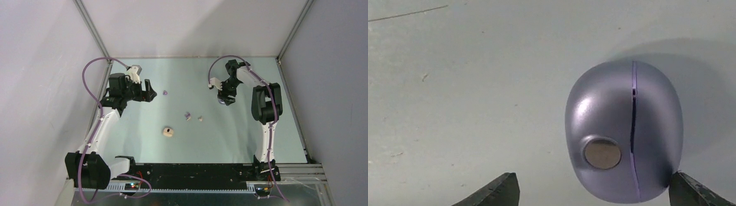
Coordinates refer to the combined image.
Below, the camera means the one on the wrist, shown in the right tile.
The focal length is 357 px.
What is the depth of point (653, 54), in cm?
14.6
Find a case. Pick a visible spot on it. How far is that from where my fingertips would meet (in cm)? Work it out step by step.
Where the fingertips would meet: at (592, 179), depth ≈ 14.9 cm
Case: at (625, 131), depth ≈ 13.5 cm
Ahead = object depth - fingertip depth = 13.5 - 14.9 = -1.4 cm
Right of the fingertips ≈ 1.2 cm
Down from the fingertips ≈ -2.0 cm
Total distance = sqrt(ahead^2 + right^2 + down^2) = sqrt((-1.4)^2 + 1.2^2 + (-2.0)^2) = 2.7 cm
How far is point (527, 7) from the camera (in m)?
0.14
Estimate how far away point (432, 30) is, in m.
0.15
